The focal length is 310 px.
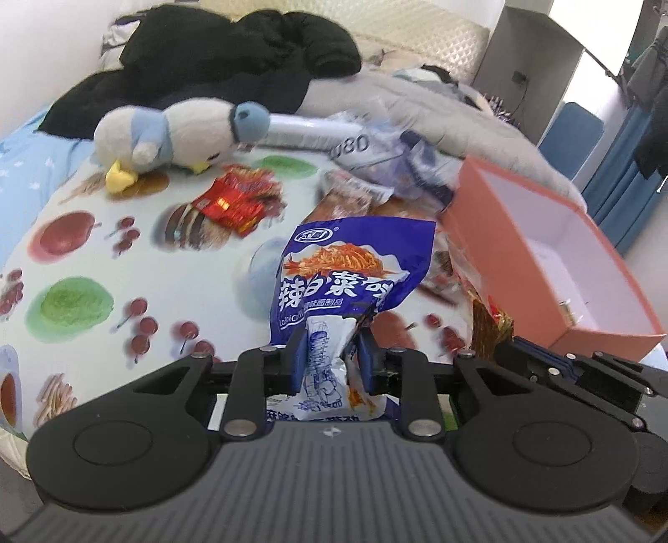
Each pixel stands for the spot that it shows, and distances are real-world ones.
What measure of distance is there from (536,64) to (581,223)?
6.154ft

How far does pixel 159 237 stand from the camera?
33.4cm

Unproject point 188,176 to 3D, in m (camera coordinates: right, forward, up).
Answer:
(-0.221, 0.430, 0.130)

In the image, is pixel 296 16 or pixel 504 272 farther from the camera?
pixel 296 16

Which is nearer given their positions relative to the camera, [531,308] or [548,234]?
[531,308]

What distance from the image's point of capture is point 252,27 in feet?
2.034

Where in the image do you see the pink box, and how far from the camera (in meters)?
[512, 233], 0.316 meters

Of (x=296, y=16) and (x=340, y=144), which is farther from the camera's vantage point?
(x=296, y=16)

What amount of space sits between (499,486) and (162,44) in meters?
0.761

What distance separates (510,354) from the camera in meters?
0.172

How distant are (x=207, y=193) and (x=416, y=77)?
1147mm

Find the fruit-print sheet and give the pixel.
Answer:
[83,268]

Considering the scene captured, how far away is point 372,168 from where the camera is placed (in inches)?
19.46

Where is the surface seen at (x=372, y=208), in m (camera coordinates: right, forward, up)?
(0.055, 0.433, 0.075)

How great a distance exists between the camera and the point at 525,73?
1.609m

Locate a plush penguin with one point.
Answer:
(174, 133)

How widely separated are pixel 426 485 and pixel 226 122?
45.7cm

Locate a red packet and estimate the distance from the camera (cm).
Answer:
(234, 200), 38.8 cm

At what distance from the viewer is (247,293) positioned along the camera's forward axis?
312mm

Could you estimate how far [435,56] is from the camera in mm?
1597

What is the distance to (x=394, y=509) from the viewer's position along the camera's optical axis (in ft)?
0.127

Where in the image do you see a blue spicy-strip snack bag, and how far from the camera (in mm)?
(355, 268), 183 mm
